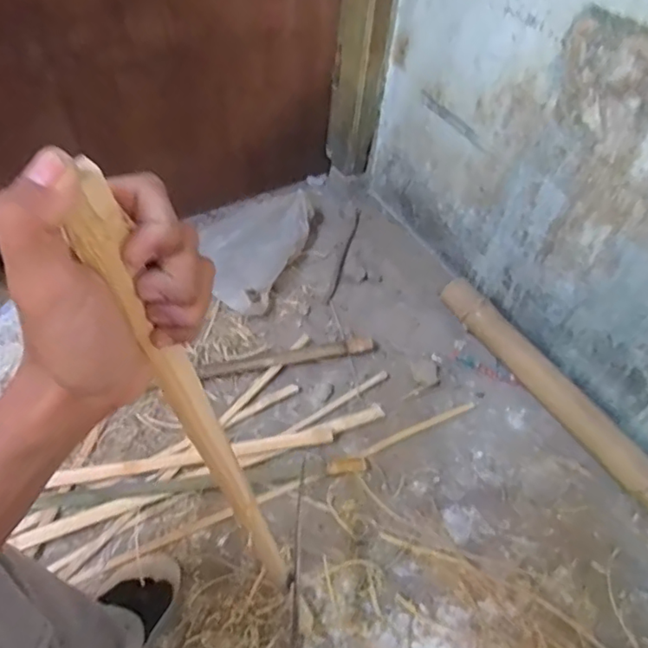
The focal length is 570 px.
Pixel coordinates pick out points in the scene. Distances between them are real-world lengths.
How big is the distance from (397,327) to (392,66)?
526 millimetres

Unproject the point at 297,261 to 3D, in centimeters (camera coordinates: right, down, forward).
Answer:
(-5.6, -13.3, 120.7)

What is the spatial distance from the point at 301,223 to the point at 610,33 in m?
0.635

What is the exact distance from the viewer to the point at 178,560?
2.651 feet

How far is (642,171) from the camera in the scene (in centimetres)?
79.0

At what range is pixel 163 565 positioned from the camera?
0.787m

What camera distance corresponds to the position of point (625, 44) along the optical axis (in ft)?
2.445

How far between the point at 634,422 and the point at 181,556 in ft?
2.468

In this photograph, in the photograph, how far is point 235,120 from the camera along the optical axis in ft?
3.911

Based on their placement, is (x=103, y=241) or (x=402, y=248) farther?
(x=402, y=248)

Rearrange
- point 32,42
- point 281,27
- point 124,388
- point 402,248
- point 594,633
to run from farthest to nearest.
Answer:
point 402,248 > point 281,27 > point 32,42 > point 594,633 > point 124,388

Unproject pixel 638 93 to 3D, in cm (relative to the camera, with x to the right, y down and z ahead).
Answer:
(41.7, -30.6, 75.5)

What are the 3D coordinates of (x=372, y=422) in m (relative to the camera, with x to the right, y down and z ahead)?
(0.084, 0.168, 0.972)

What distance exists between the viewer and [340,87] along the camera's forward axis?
48.71 inches

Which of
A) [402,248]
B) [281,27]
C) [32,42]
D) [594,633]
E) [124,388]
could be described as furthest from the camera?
[402,248]

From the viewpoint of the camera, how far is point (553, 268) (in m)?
0.985

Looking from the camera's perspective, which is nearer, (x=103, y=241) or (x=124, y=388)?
(x=103, y=241)

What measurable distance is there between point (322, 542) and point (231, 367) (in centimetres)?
33.4

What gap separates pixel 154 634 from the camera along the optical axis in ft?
2.460

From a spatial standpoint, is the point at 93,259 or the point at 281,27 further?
the point at 281,27

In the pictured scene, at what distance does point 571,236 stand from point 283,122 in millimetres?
667

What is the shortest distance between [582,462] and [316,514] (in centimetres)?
45.2

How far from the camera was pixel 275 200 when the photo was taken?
1214 millimetres
